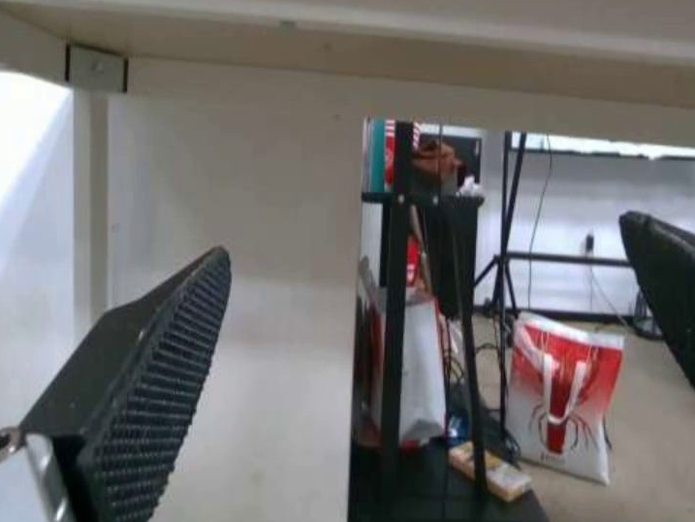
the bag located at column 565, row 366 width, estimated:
0.27 m
